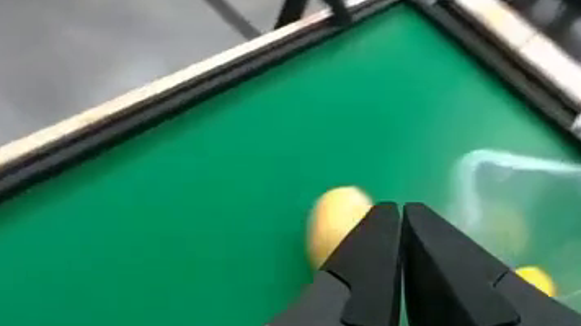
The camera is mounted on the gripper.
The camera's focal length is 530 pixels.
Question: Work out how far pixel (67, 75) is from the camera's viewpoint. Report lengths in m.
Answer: roughly 1.559 metres

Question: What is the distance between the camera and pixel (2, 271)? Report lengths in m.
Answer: roughly 0.390 metres

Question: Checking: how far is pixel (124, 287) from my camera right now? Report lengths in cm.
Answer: roughly 40.3 centimetres

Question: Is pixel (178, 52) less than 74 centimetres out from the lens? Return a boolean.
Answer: false

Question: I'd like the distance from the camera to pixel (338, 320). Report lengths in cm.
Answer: roughly 6.2 centimetres

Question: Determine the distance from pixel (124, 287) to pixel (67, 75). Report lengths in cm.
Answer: roughly 130.4 centimetres

